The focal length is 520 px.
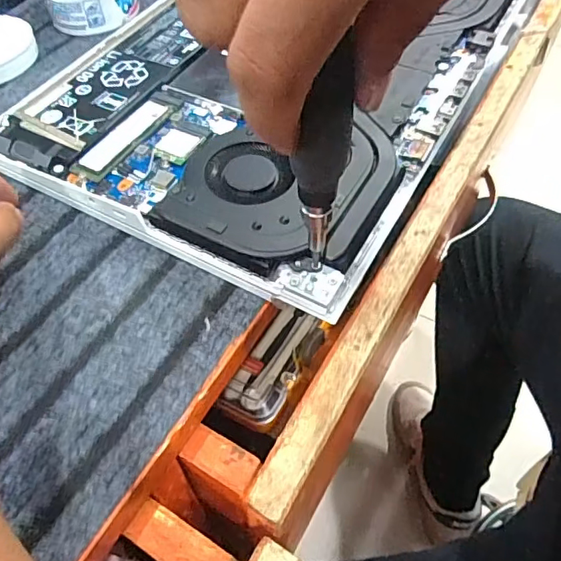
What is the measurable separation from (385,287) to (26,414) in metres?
0.178

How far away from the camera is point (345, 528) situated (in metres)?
0.891

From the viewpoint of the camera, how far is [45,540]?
0.189 m

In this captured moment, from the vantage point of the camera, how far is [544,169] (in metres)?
1.895

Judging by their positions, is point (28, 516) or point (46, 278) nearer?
point (28, 516)

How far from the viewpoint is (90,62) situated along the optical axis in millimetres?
345

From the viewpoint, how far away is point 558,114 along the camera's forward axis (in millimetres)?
1845

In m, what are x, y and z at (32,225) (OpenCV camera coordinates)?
(-0.141, -0.031, 0.283)

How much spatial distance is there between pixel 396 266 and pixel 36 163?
0.693 feet

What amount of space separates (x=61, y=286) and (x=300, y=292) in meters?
0.124

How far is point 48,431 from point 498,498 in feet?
2.745

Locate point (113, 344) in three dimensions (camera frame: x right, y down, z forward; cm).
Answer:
(-8.0, 3.0, 24.0)

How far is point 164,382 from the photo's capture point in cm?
22.8

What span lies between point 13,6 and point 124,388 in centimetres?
38.2

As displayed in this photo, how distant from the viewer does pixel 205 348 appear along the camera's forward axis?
23.9cm

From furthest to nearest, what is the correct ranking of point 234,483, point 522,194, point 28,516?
point 522,194 > point 234,483 > point 28,516

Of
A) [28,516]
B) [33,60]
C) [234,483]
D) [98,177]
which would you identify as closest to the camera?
[28,516]

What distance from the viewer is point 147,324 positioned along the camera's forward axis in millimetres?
246

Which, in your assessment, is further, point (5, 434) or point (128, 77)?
point (128, 77)

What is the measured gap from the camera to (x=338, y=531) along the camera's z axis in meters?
0.885

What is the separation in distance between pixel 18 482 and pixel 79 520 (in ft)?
0.103

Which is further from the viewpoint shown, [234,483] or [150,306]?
[150,306]

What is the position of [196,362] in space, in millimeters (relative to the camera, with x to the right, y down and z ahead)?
(-39, 37, 234)
